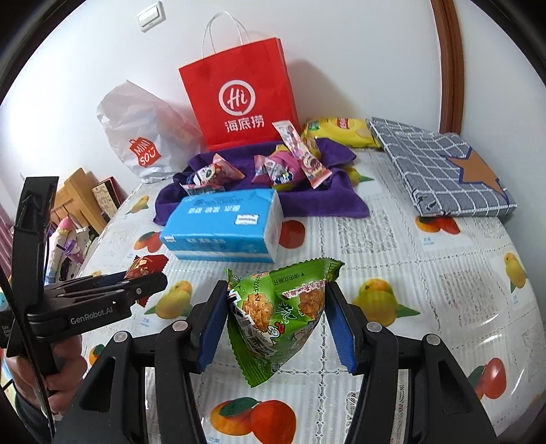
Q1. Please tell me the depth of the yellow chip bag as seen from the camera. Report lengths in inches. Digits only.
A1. 16.7

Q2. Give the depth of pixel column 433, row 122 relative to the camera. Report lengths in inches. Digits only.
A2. 17.1

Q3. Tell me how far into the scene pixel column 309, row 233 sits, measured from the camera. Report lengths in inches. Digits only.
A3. 11.2

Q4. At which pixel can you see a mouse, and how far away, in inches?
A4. mouse not visible

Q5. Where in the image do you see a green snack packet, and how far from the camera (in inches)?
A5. column 278, row 307, 3.5 inches

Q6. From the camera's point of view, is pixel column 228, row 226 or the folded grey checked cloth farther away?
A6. folded grey checked cloth

